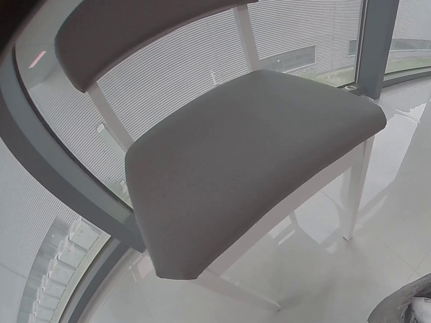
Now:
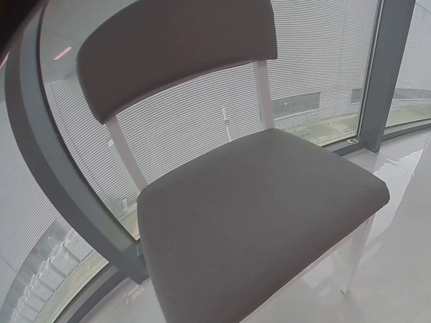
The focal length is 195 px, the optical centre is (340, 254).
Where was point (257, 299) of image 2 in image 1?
[242, 223]
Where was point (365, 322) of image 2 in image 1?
[369, 268]
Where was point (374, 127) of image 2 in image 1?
[373, 73]
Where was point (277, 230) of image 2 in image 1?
[263, 154]
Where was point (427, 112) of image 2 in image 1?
out of view
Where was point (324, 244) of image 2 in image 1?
[314, 166]
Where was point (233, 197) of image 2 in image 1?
[218, 132]
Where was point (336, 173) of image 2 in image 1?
[326, 101]
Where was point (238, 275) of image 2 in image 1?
[221, 200]
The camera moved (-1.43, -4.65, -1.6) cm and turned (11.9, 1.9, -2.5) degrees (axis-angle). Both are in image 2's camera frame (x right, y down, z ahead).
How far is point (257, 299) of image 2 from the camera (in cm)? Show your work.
Same point in image 1: (242, 223)
Lens distortion: too large to triangulate
Depth ≈ 20.2 cm
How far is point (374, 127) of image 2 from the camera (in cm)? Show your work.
Same point in image 1: (373, 73)
Lens distortion: too large to triangulate
Depth ≈ 110.3 cm
